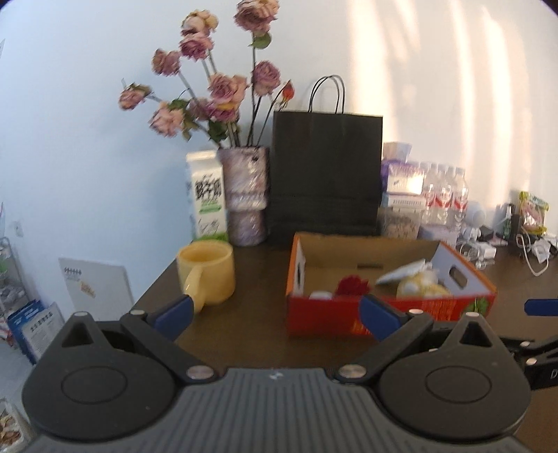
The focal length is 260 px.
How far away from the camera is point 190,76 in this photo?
61.3 cm

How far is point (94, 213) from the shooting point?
78.4 centimetres

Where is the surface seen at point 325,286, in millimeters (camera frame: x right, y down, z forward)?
(89, 101, 469)

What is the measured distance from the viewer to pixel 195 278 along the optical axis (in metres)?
0.366

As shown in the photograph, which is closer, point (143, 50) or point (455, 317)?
point (455, 317)

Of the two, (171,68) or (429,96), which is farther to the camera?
(429,96)

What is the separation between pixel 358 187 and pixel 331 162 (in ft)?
0.277

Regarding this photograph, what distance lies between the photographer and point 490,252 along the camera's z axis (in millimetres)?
542

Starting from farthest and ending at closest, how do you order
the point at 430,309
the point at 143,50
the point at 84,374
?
the point at 143,50
the point at 430,309
the point at 84,374

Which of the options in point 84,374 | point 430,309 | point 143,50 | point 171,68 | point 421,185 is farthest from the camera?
point 143,50

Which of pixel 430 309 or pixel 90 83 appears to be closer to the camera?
pixel 430 309

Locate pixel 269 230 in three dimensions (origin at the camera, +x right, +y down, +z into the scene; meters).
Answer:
(-0.020, -0.004, 0.636)

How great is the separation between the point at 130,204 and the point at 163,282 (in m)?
0.429

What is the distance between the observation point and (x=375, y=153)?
0.538 meters

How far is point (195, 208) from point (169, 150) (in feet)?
0.900

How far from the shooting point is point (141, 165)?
0.713 m

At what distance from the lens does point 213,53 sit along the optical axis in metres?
0.586

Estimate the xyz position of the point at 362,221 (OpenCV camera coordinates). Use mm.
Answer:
(204, -25, 598)

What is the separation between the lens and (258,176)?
591mm

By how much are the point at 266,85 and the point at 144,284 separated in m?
0.787

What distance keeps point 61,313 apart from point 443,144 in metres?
1.858

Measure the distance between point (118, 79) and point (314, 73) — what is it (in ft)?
2.038

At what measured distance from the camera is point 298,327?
1.089 feet
